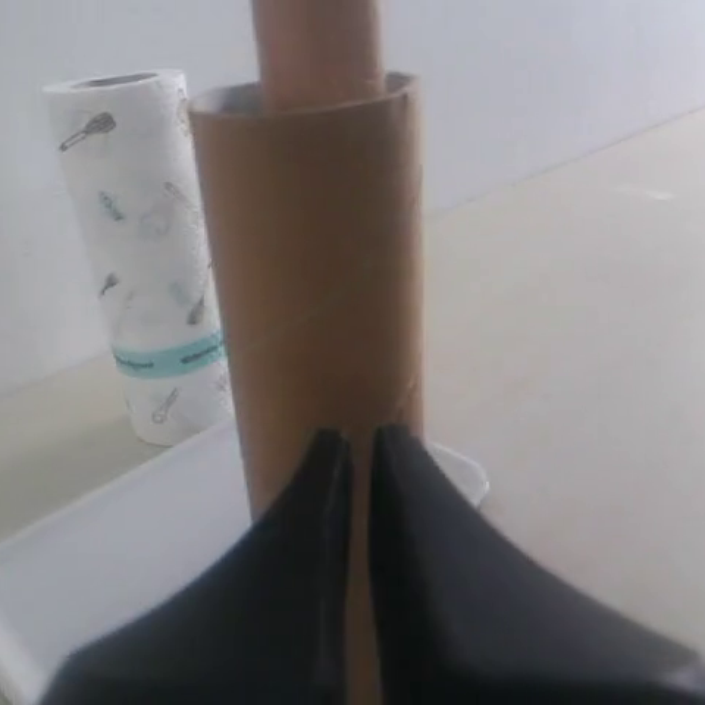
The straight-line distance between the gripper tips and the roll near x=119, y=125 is 35.3 cm.
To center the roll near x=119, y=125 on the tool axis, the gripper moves 13.8 cm to the left and 3.0 cm up.
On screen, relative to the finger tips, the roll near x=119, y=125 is higher.
